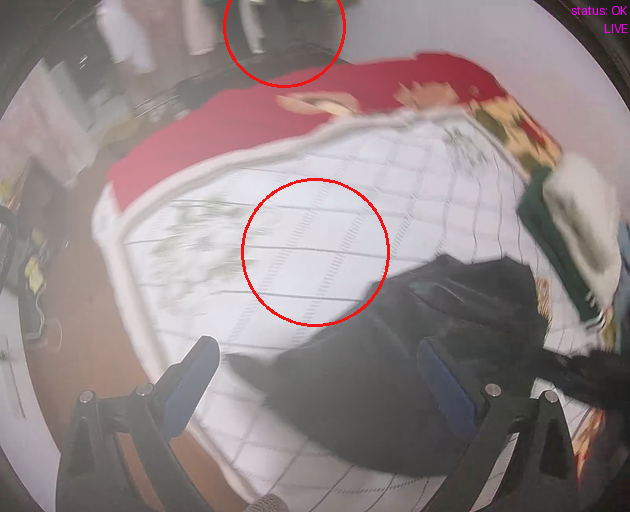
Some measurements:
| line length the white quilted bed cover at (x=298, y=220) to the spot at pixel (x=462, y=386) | 25 centimetres |
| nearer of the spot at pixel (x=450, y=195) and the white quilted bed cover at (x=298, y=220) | the white quilted bed cover at (x=298, y=220) |
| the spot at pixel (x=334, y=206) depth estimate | 30 centimetres |
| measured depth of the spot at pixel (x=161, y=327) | 23 centimetres |
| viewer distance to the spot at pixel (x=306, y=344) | 23 centimetres |
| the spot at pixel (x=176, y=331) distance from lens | 23 centimetres |
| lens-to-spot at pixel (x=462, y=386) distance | 6 centimetres |
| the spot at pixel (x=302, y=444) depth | 19 centimetres |
